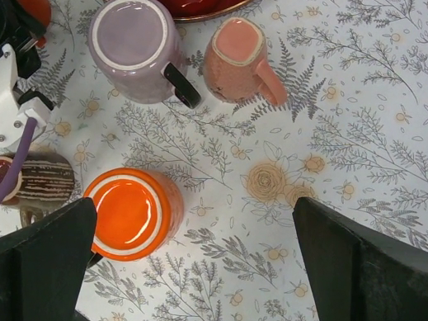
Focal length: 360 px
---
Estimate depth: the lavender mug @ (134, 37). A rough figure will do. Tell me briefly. I'd estimate 322mm.
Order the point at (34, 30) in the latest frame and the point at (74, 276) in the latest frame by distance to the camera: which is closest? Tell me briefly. Looks like the point at (74, 276) in the latest frame.
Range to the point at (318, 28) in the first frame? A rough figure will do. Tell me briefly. Its depth is about 407mm.
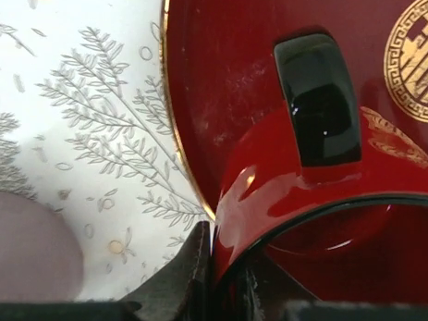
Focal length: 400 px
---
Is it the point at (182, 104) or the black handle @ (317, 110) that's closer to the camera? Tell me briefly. The black handle @ (317, 110), I think.
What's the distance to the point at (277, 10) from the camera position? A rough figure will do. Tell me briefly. Looks like 199mm.
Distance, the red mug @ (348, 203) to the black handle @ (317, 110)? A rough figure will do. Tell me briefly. About 26mm, straight-line.
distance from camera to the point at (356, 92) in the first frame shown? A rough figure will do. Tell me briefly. 400mm or so.
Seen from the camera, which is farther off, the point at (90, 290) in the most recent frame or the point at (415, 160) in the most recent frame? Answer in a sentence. The point at (90, 290) in the most recent frame sits farther back.
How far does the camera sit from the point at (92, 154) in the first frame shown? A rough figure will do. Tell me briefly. 399mm.
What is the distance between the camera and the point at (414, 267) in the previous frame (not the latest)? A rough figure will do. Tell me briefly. Roughly 76mm from the viewpoint.
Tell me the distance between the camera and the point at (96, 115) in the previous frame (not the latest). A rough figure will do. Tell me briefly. Close to 403mm.
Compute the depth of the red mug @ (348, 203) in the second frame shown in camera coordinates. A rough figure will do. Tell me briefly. It's roughly 93mm from the lens.
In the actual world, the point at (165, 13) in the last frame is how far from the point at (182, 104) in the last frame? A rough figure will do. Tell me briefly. 42mm
